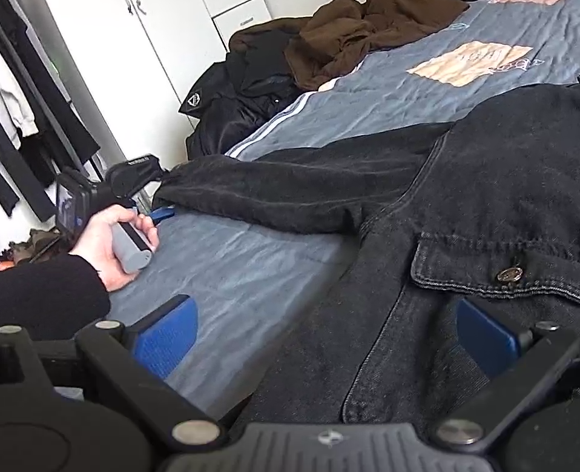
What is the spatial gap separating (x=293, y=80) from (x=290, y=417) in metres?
1.024

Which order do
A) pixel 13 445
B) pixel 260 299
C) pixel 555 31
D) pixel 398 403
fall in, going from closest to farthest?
pixel 13 445 → pixel 398 403 → pixel 260 299 → pixel 555 31

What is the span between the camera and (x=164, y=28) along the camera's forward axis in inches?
74.44

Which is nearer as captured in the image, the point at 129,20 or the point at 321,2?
the point at 129,20

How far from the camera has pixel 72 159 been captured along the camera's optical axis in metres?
1.703

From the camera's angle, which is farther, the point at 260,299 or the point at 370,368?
the point at 260,299

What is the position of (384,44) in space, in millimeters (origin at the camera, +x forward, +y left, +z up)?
(944, -212, 433)

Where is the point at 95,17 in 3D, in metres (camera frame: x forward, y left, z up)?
(1.648, 0.860, 0.911)

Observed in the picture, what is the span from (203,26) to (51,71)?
0.825m

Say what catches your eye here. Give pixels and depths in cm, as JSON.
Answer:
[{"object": "black denim jacket", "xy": [574, 199], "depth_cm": 29.5}]

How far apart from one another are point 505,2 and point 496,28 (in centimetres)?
22.1

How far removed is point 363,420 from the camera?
25.1cm

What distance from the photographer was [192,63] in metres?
2.032

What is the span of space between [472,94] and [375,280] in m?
0.398

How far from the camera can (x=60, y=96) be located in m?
1.598

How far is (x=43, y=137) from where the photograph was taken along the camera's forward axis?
5.370 ft

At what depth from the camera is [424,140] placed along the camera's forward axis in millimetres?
465

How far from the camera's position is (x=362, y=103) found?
70.9cm
